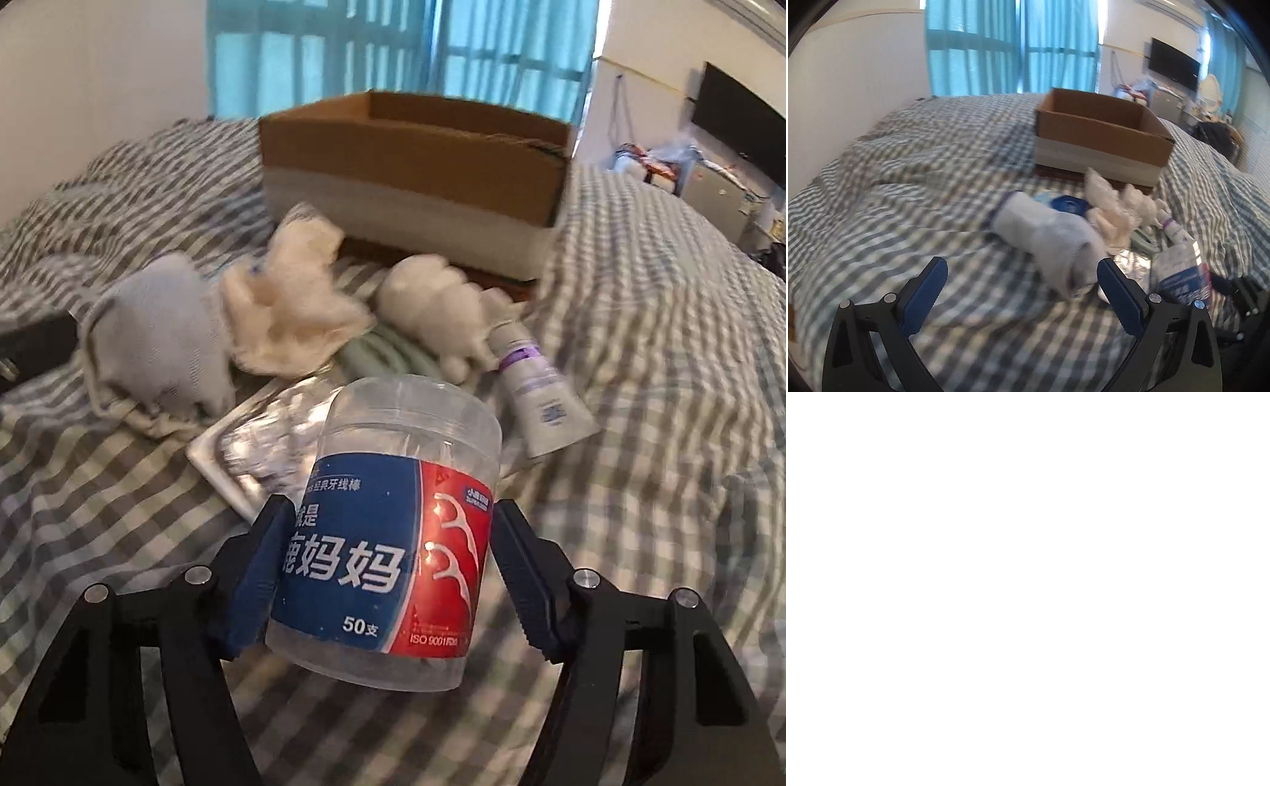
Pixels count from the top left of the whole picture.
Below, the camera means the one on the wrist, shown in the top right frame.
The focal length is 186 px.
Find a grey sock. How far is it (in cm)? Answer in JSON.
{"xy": [1044, 235], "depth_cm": 14.1}
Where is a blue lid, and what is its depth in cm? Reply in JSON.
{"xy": [1068, 204], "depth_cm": 22.2}
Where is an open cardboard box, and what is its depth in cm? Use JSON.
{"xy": [1102, 132], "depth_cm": 21.8}
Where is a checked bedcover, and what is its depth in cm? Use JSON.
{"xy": [908, 181], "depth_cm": 28.4}
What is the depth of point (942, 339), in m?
0.105
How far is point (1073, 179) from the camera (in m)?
0.288
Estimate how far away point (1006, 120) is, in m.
0.429
